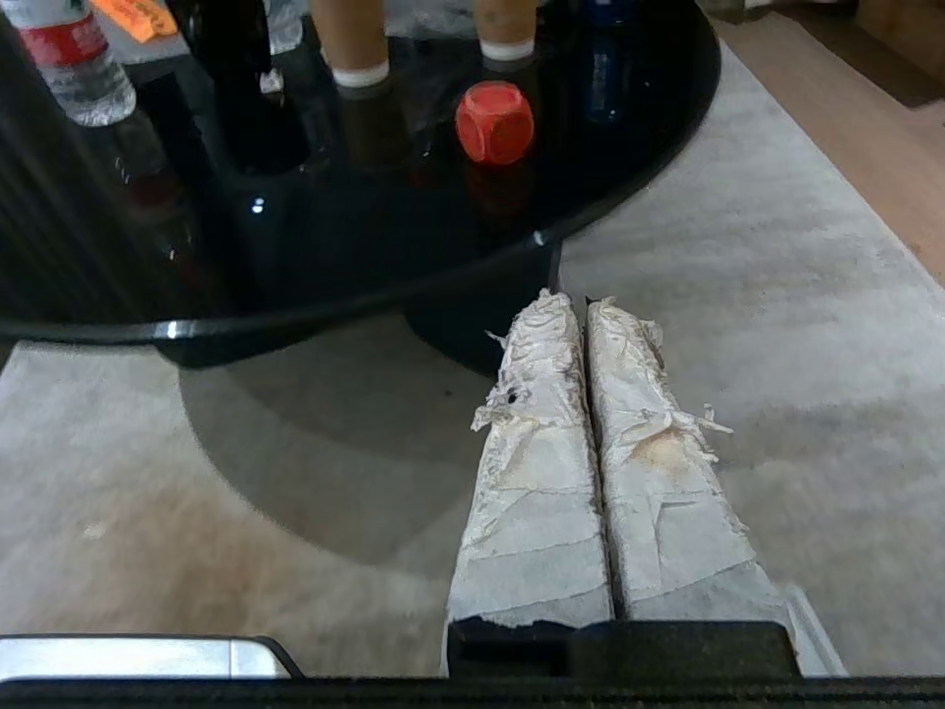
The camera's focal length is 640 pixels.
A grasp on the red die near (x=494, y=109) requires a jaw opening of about 6.5 centimeters.
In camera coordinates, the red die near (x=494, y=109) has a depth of 51.3 centimeters.
